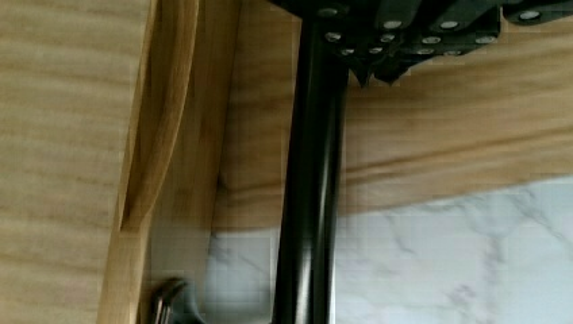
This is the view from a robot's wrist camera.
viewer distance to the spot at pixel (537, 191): 235 mm
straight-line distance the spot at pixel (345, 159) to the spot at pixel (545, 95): 116 mm
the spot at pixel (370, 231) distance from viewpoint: 233 mm
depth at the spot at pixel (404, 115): 233 mm
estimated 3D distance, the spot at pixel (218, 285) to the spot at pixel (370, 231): 89 mm
